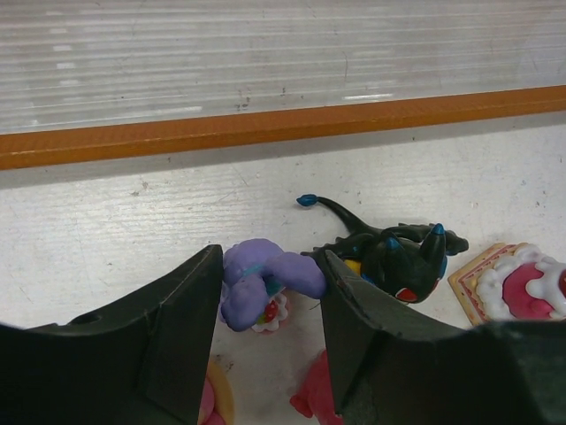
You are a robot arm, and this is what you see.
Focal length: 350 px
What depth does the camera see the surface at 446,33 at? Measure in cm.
24.1 cm
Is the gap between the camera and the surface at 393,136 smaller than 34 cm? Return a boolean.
true
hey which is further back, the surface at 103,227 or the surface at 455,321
the surface at 455,321
